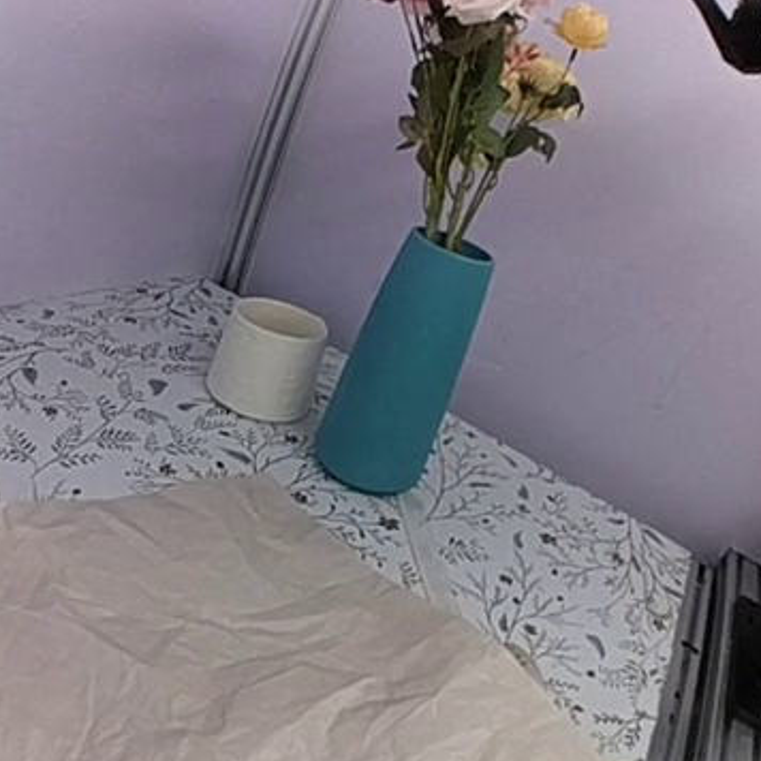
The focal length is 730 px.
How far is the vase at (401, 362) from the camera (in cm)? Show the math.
True size ≈ 8.5 cm
Edges: (355, 345), (455, 382)
Size in pixels = √((455 - 355)² + (382 - 345)²) = 107 px
Depth = focal length · true size / size in pixels = 730 · 8.5 / 107 = 58.0 cm
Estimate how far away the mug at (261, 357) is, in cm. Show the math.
True size ≈ 9.1 cm
Edges: (220, 344), (316, 376)
Size in pixels = √((316 - 220)² + (376 - 344)²) = 101 px
Depth = focal length · true size / size in pixels = 730 · 9.1 / 101 = 65.8 cm
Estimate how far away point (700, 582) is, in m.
0.700
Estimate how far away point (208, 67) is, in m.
0.714
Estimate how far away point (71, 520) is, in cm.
43.4
